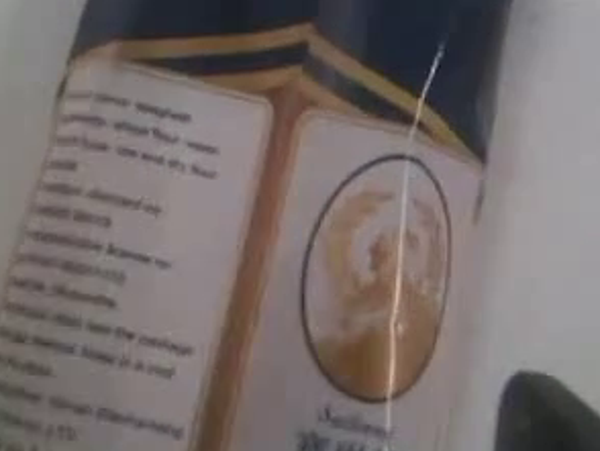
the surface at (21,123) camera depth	21.4 centimeters
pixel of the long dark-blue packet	(254,276)
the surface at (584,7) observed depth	23.4 centimeters
